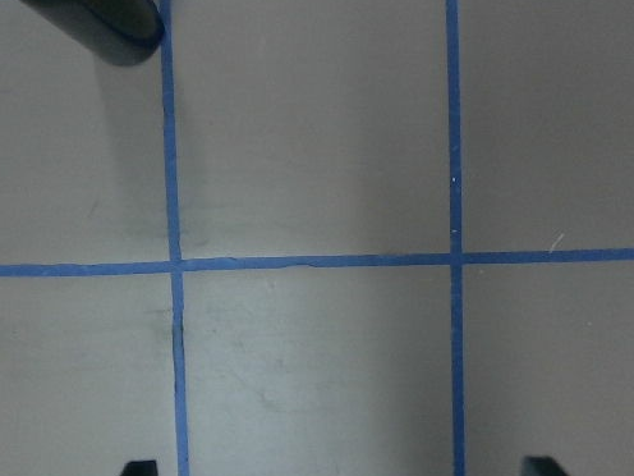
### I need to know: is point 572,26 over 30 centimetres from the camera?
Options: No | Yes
Yes

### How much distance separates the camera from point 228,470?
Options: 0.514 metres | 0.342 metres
0.514 metres

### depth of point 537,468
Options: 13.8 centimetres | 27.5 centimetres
13.8 centimetres

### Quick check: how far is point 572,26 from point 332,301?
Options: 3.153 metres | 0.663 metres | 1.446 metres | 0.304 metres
0.304 metres

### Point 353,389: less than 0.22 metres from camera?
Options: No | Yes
No

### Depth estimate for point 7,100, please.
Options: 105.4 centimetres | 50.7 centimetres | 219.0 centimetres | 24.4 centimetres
50.7 centimetres

